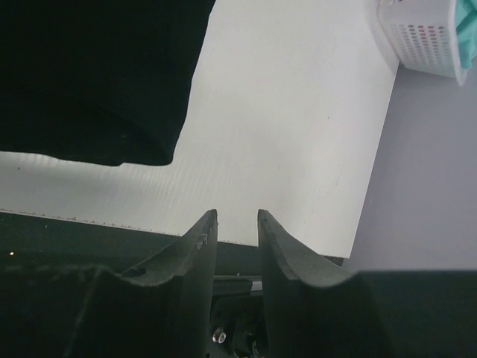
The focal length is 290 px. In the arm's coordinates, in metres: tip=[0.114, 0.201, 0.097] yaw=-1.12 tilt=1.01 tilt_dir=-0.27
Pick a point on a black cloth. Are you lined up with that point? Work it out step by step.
Black cloth: at (98, 71)
Where the gripper would land if lowered straight down: (145, 190)
Gap right in the picture ≈ -0.035 m
Gap up in the picture ≈ 0.077 m
Picture right, in the arm's axes = (cos(yaw), sin(yaw)) = (cos(-1.12), sin(-1.12)) = (0.436, -0.900)
Picture up, in the arm's axes = (-sin(yaw), cos(yaw)) = (0.900, 0.436)
Move = gap right * picture right + gap up * picture up = -0.035 * (0.436, -0.900) + 0.077 * (0.900, 0.436) = (0.054, 0.065) m
Target = tip + move = (0.114, 0.201) + (0.054, 0.065) = (0.168, 0.266) m
Length of the move = sqrt(0.054^2 + 0.065^2) = 0.085 m
Lined up (within 0.02 m)? 0.085 >= 0.02, so no
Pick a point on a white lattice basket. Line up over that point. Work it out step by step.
White lattice basket: at (419, 26)
Where the gripper would land if lowered straight down: (145, 190)
Gap right in the picture ≈ 0.387 m
Gap up in the picture ≈ 0.184 m
Picture right, in the arm's axes = (cos(yaw), sin(yaw)) = (cos(-1.12), sin(-1.12)) = (0.436, -0.900)
Picture up, in the arm's axes = (-sin(yaw), cos(yaw)) = (0.900, 0.436)
Move = gap right * picture right + gap up * picture up = 0.387 * (0.436, -0.900) + 0.184 * (0.900, 0.436) = (0.334, -0.268) m
Target = tip + move = (0.114, 0.201) + (0.334, -0.268) = (0.448, -0.067) m
Length of the move = sqrt(0.334^2 + (-0.268)^2) = 0.428 m
Lined up before moving (within 0.02 m)? 0.428 >= 0.02, so no
